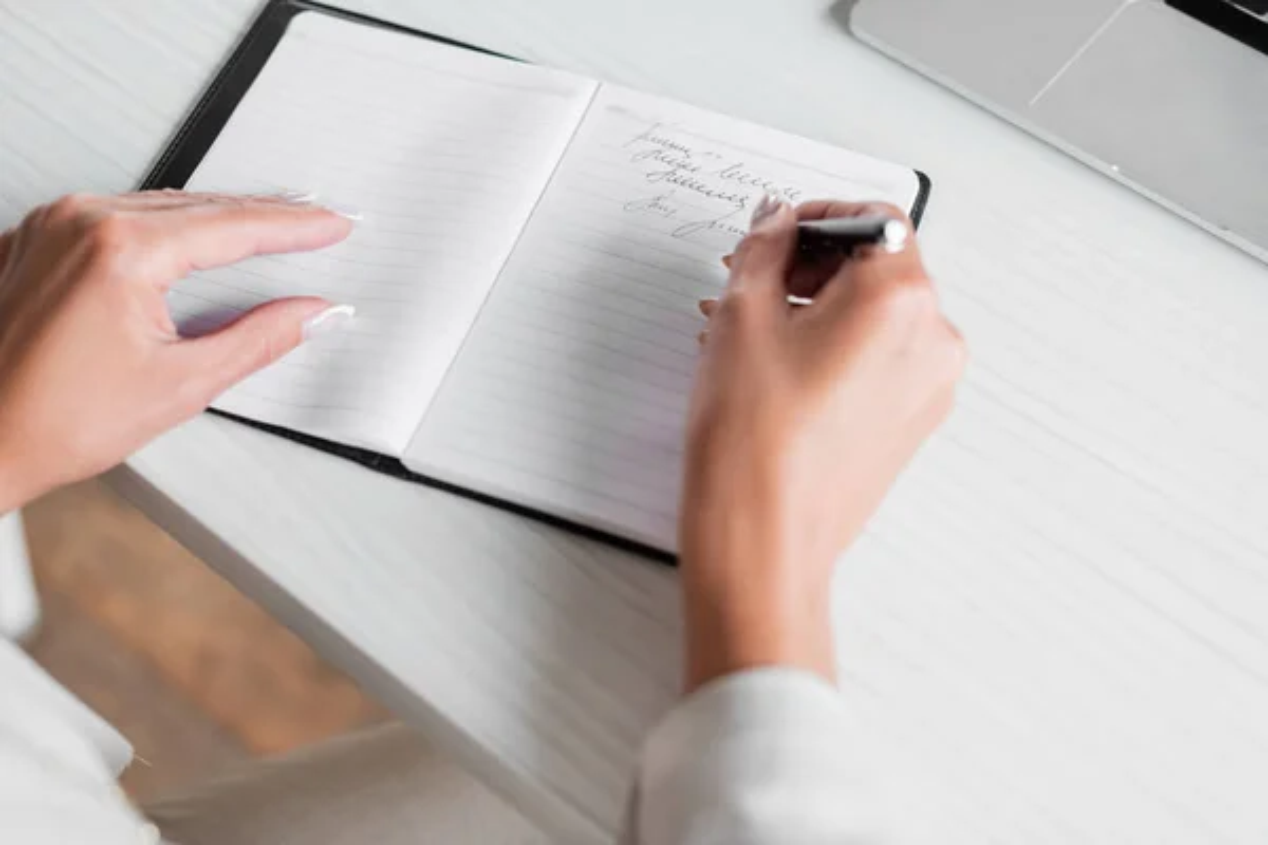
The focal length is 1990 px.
How long does the notebook page located at (618, 311) measure from end to end? Answer: ~18.5 centimeters
Give me the depth of the notebook page located at (618, 311). Answer: ~82.7 centimeters
